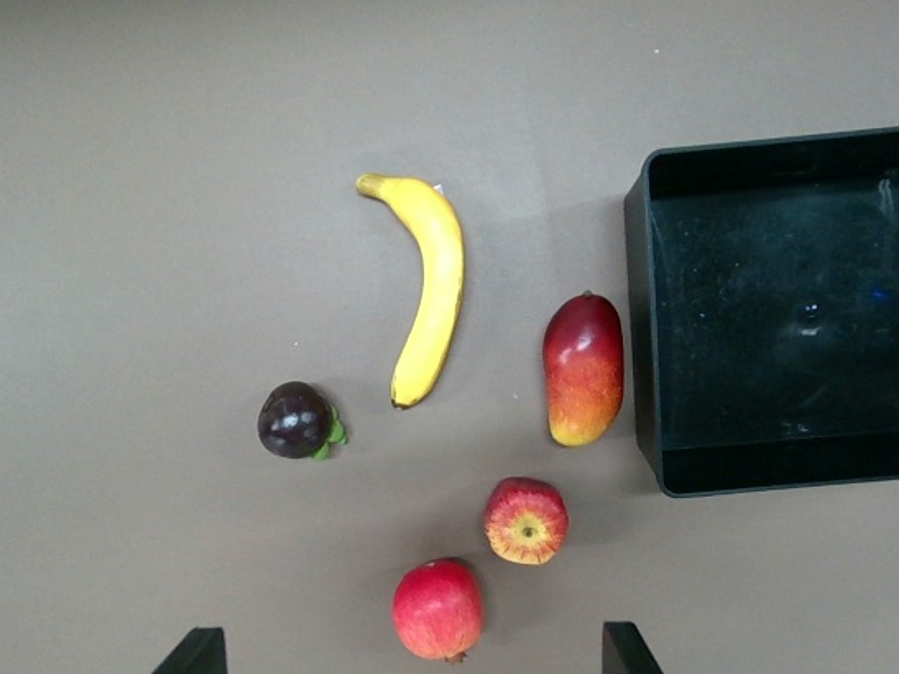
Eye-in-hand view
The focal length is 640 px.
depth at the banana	49.7 cm
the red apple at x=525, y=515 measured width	6.5 cm
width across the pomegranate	7.3 cm
